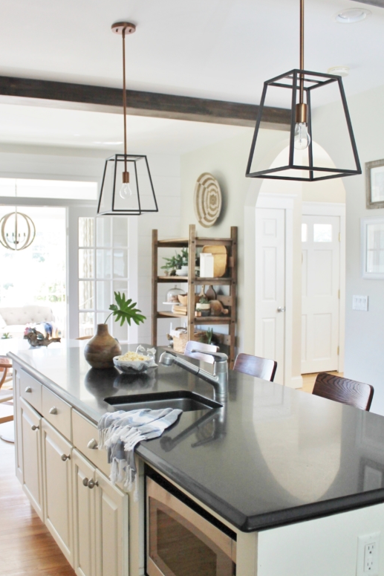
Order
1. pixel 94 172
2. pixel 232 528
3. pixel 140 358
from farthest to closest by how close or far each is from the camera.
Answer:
1. pixel 94 172
2. pixel 140 358
3. pixel 232 528

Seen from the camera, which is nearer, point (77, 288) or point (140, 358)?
point (140, 358)

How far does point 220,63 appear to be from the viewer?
3.46 meters

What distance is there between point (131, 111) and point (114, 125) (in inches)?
41.2

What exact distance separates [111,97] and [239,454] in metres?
2.99

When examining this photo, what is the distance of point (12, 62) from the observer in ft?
11.1

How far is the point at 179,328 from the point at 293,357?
1.50 meters

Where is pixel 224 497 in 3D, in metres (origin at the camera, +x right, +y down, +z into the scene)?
(0.07, 0.46, 1.27)

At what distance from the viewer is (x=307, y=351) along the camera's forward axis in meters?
7.27

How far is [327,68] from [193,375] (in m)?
2.11

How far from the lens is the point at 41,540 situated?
2.99 meters

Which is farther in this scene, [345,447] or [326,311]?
[326,311]

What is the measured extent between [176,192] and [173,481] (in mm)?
5254

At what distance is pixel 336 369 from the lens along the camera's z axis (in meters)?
7.48

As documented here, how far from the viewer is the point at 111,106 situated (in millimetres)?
3944

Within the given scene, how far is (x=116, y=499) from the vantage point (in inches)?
73.8

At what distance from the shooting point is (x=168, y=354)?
256cm

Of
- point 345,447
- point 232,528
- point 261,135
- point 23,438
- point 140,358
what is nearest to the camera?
point 232,528

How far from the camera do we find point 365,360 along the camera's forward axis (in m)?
4.07

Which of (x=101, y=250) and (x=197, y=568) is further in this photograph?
(x=101, y=250)

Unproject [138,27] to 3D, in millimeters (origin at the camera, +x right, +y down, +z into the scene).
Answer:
(-267, -1295, 2878)

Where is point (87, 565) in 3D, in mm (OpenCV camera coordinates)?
(-403, 1065, 2193)

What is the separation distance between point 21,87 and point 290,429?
289 cm
